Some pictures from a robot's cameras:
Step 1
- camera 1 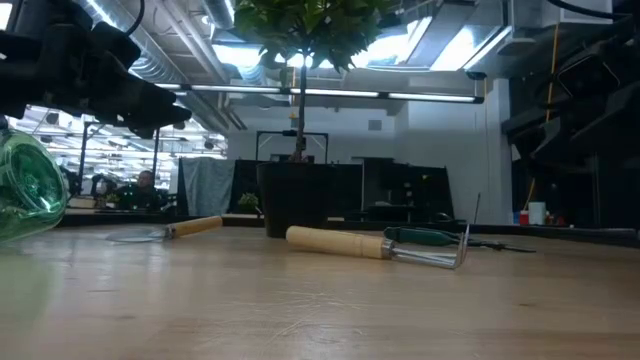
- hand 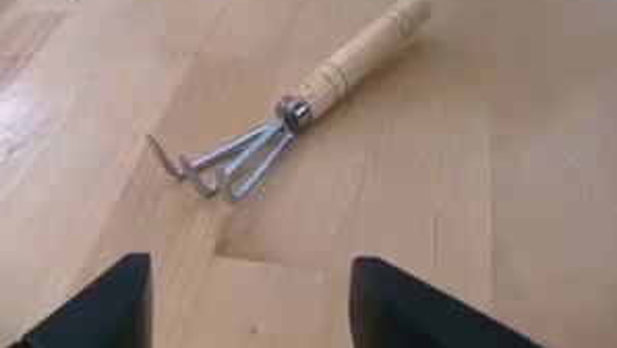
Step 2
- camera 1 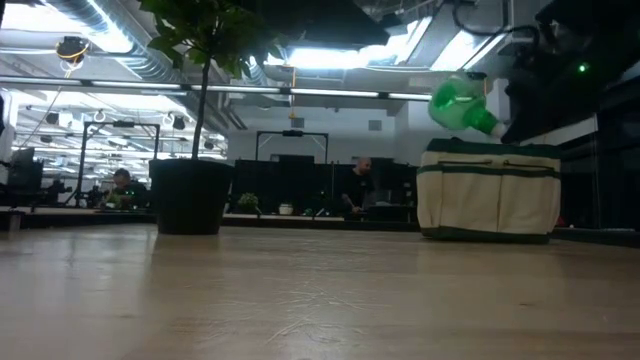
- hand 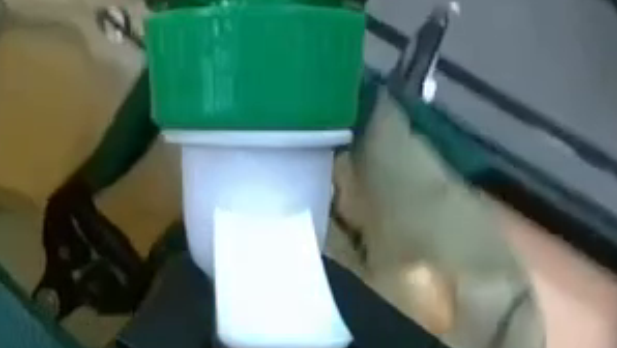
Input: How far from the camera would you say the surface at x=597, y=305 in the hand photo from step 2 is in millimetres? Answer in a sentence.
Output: Looking through the camera, the surface at x=597, y=305 in the hand photo from step 2 is about 340mm away.
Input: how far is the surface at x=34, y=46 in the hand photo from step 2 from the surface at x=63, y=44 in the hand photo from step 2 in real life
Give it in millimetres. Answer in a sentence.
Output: The distance separating the surface at x=63, y=44 in the hand photo from step 2 and the surface at x=34, y=46 in the hand photo from step 2 is roughly 8mm.
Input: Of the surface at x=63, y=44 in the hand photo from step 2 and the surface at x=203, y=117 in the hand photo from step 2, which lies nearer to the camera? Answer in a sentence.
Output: Depth-wise, of the surface at x=63, y=44 in the hand photo from step 2 and the surface at x=203, y=117 in the hand photo from step 2, the nearer is the surface at x=203, y=117 in the hand photo from step 2.
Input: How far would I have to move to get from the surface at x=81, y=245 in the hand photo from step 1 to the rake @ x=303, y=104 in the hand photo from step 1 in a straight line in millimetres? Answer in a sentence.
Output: Taking depth into account, the surface at x=81, y=245 in the hand photo from step 1 and the rake @ x=303, y=104 in the hand photo from step 1 are 105mm apart.
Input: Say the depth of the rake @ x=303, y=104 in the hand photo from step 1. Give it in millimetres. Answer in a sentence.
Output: Looking through the camera, the rake @ x=303, y=104 in the hand photo from step 1 is about 278mm away.
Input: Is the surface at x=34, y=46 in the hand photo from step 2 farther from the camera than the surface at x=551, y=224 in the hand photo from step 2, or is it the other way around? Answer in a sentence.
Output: Seen from the camera, of the surface at x=34, y=46 in the hand photo from step 2 and the surface at x=551, y=224 in the hand photo from step 2 the further one is the surface at x=551, y=224 in the hand photo from step 2.
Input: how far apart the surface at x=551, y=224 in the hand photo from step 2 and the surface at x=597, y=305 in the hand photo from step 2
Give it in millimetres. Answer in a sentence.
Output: Between the surface at x=551, y=224 in the hand photo from step 2 and the surface at x=597, y=305 in the hand photo from step 2, the distance is 42mm.
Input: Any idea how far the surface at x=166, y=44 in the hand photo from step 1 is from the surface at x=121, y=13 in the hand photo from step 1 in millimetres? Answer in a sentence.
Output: The segment joining the surface at x=166, y=44 in the hand photo from step 1 and the surface at x=121, y=13 in the hand photo from step 1 has a length of 51mm.
